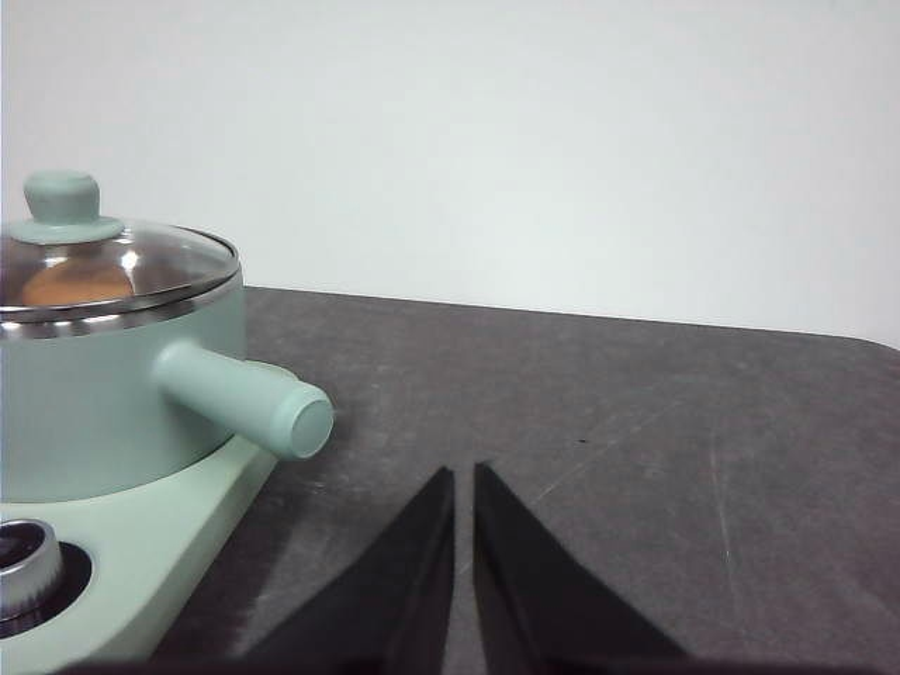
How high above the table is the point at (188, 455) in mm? 63 mm
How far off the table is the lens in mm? 243 mm
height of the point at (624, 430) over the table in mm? 0 mm
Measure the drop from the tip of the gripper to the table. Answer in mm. 171 mm
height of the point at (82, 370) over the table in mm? 120 mm
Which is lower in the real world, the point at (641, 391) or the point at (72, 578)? the point at (641, 391)
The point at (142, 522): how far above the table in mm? 56 mm
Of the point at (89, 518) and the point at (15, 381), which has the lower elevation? the point at (89, 518)
